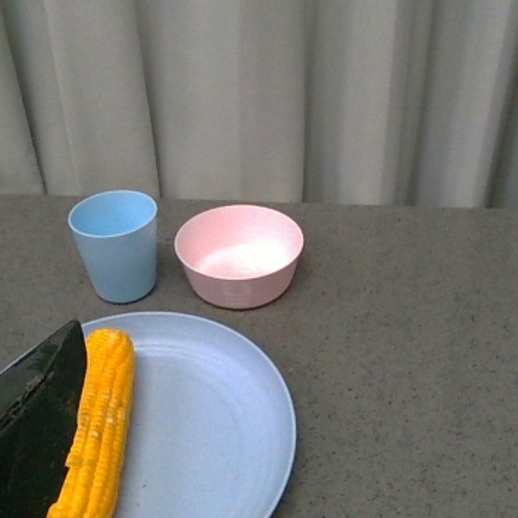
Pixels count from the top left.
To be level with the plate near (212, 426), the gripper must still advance 20.5 cm.
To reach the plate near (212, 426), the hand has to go left.
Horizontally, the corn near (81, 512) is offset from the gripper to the left.
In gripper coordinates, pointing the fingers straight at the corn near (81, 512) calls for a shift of 11.0 cm to the left and 23.7 cm down.
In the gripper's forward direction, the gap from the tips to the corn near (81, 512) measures 11.6 cm.
